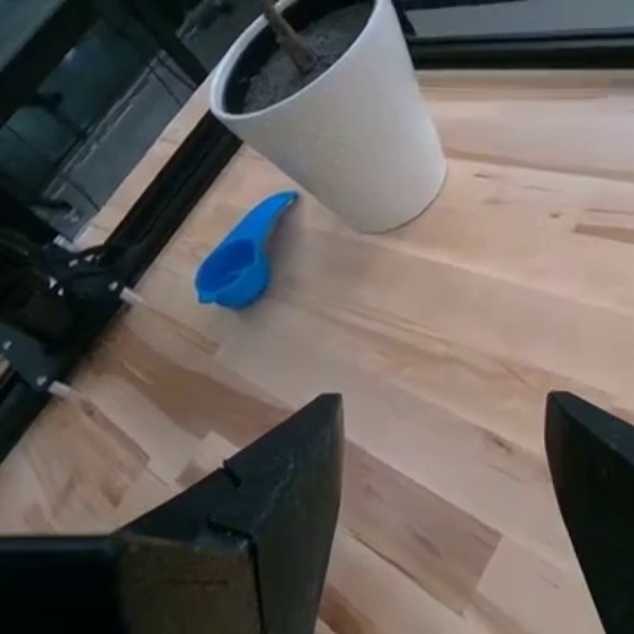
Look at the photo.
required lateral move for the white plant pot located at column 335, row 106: Left.
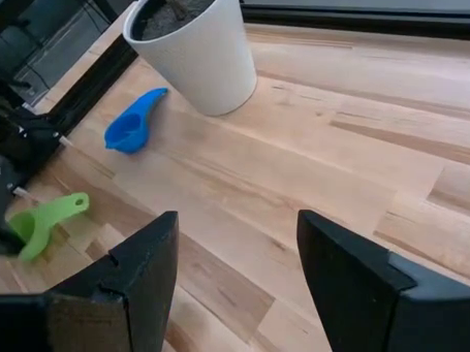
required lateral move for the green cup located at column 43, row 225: Left.
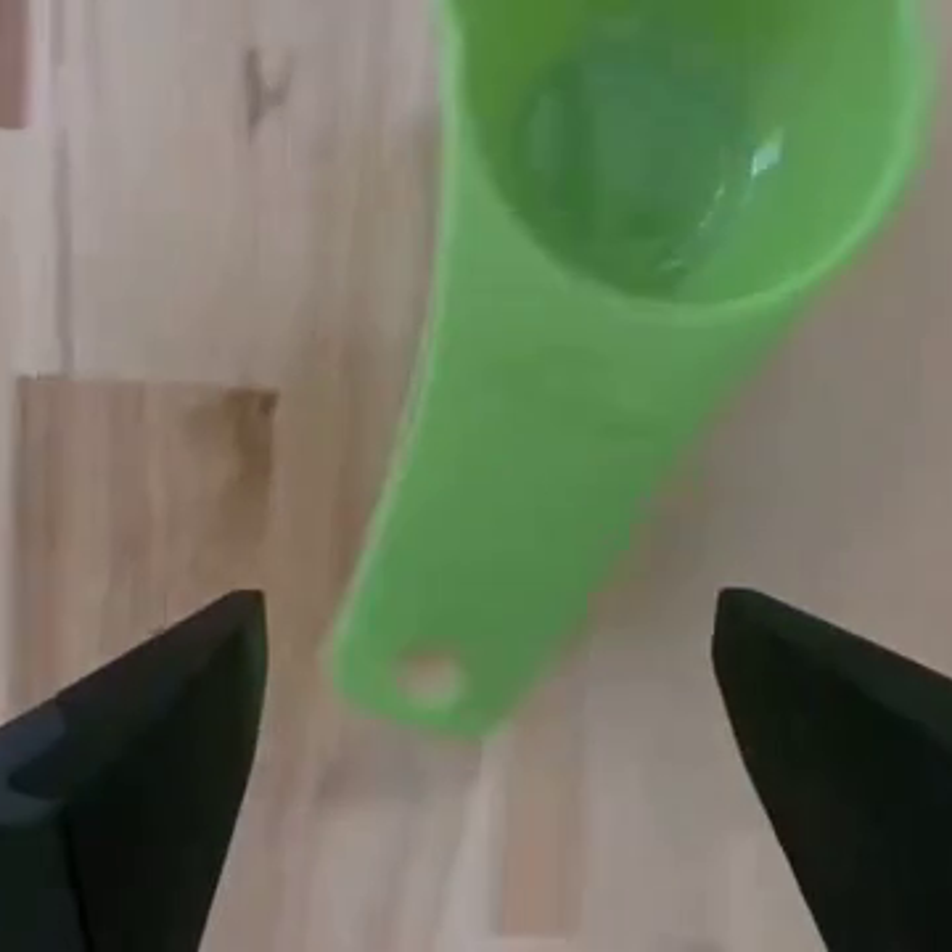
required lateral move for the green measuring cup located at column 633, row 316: Right.
